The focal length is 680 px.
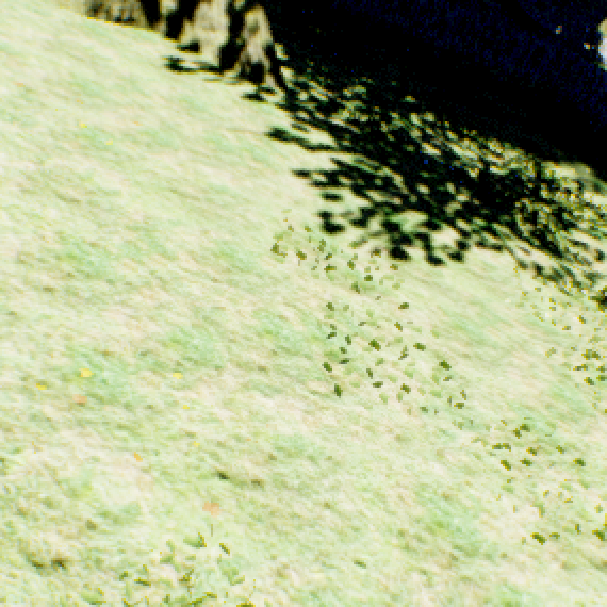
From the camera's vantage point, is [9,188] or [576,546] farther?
[9,188]

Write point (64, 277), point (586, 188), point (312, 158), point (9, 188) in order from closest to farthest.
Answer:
1. point (64, 277)
2. point (9, 188)
3. point (312, 158)
4. point (586, 188)

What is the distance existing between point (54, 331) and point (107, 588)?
7.11 feet

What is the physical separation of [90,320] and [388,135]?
28.5ft

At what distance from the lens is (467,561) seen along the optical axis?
180 inches

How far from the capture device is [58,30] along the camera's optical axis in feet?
34.3

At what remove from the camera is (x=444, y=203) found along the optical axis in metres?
11.0

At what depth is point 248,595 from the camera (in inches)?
149

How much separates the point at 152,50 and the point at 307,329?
6989mm

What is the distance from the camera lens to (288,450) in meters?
4.88

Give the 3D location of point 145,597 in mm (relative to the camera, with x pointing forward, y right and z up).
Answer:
(3525, -836, -1573)

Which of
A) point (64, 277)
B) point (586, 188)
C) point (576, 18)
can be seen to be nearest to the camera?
point (64, 277)

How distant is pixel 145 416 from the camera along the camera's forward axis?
4.68 meters

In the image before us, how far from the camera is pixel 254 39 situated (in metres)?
12.0

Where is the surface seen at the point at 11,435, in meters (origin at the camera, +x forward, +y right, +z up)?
(4.17, -1.77, -0.82)

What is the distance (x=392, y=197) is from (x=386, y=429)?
5406mm

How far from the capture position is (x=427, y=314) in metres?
7.38

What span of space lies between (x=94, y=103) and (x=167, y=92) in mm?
1484

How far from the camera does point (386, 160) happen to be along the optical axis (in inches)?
452

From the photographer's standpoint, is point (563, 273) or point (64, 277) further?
point (563, 273)

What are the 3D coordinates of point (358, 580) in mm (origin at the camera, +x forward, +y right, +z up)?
(4122, 353, -1749)

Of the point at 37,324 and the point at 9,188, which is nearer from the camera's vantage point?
the point at 37,324

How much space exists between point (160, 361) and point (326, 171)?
5.42 m
